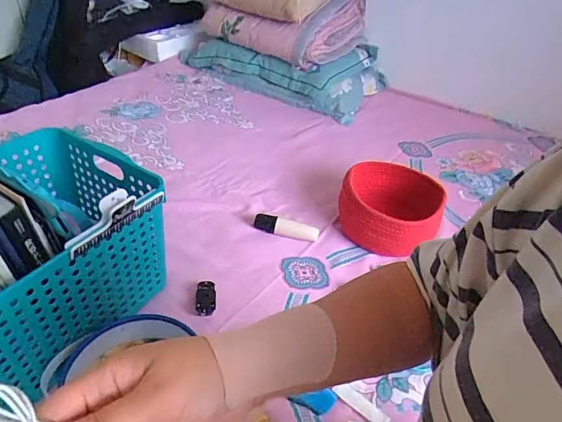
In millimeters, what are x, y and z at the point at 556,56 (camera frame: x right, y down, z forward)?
(1119, -625, 1679)

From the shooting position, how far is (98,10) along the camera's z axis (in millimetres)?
1576

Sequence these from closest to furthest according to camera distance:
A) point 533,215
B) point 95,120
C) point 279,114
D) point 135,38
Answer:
point 533,215 → point 95,120 → point 279,114 → point 135,38

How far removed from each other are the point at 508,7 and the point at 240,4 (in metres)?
1.01

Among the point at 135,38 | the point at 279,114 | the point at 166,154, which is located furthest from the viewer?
the point at 135,38

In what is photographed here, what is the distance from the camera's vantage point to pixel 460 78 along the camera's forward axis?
1641 millimetres

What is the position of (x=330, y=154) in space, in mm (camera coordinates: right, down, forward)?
(135, -155, 1123)

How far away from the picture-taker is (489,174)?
3.567 ft

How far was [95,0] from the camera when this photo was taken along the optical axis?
5.150 ft

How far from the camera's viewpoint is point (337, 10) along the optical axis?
1.29 metres

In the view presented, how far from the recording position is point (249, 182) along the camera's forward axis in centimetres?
97.9

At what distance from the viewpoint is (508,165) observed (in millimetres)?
1128

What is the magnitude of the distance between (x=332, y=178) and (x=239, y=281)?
40.3 centimetres

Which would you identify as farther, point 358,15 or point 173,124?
point 358,15

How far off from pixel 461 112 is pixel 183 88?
2.992 feet

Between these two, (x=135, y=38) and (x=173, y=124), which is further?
(x=135, y=38)

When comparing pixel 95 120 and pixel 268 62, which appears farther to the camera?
pixel 268 62

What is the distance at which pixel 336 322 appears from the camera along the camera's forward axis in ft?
1.14

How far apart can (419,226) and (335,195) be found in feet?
0.79

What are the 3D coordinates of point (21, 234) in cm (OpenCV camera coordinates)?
(-30.8, 2.7, 49.2)

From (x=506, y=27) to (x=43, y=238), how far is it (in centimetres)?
174.4

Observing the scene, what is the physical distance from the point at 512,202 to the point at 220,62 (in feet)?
4.23

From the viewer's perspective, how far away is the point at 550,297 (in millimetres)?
226
